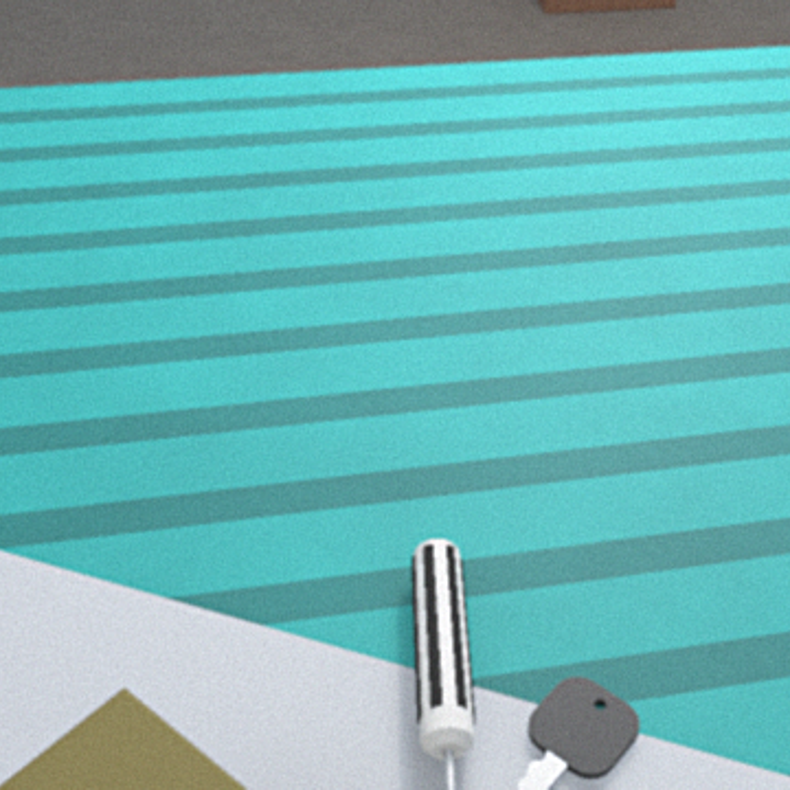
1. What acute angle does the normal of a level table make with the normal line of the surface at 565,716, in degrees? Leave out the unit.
0
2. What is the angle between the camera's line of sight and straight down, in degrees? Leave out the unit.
51
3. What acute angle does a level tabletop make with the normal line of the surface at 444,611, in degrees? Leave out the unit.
82
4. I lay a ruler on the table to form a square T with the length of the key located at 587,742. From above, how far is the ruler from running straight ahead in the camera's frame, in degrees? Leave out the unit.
47
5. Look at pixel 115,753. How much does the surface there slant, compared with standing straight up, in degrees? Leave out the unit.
90
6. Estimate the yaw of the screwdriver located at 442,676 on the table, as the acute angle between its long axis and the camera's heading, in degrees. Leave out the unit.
0
